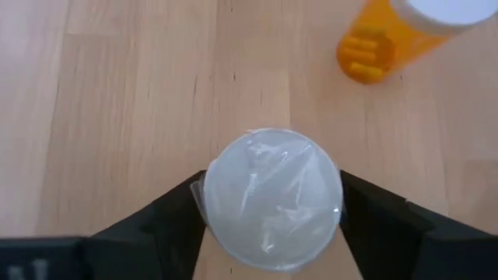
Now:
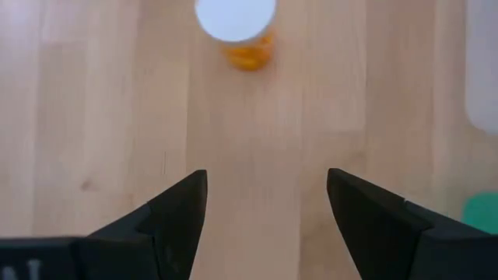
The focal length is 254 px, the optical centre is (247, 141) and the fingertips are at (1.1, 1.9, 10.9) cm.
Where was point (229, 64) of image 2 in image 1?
[342, 74]
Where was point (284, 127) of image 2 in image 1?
[418, 153]
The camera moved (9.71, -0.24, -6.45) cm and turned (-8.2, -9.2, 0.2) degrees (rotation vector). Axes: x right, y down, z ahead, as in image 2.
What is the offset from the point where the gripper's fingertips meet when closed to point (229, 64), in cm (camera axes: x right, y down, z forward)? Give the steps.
Match in image 1: (342, 74)
Lens distortion: small
With the camera's turn undone = (342, 74) rotated by (8.2, 9.2, -0.2) degrees = (398, 25)
Disparity in x = 398 - 229 = 169 px
Pixels from centre = 398 - 247 = 151 px
Depth = (focal length * move right - pixels from centre * move ahead) / disparity = (254 * 9.71 - 151 * (-6.45)) / 169 = (2466.34 - (-973.95)) / 169 = 3440.29 / 169 = 20.4 cm
Right of the camera = (x - centre x) * depth / focal length = (229 - 247) * 20.4 / 254 = -1.4 cm
Down from the camera = (y - centre y) * depth / focal length = (64 - 141) * 20.4 / 254 = -6.2 cm
Offset = (right, down, depth) - fingertips = (-1.4, -6.2, 20.4) - (1.1, 1.9, 10.9) = (-2.5, -8.1, 9.5) cm
Between the fingers? no
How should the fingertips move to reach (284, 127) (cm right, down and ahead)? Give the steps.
Match in image 1: (418, 153)
Lens distortion: small
With the camera's turn undone = (418, 153) rotated by (8.2, 9.2, -0.2) degrees = (486, 115)
Disparity in x = 486 - 284 = 202 px
Pixels from centre = 486 - 247 = 239 px
Depth = (focal length * move right - pixels from centre * move ahead) / disparity = (254 * 9.71 - 239 * (-6.45)) / 202 = (2466.34 - (-1541.55)) / 202 = 4007.89 / 202 = 19.8 cm
Right of the camera = (x - centre x) * depth / focal length = (284 - 247) * 19.8 / 254 = 2.9 cm
Down from the camera = (y - centre y) * depth / focal length = (127 - 141) * 19.8 / 254 = -1.1 cm
Offset = (right, down, depth) - fingertips = (2.9, -1.1, 19.8) - (1.1, 1.9, 10.9) = (1.8, -3.0, 8.9) cm
Between the fingers? no
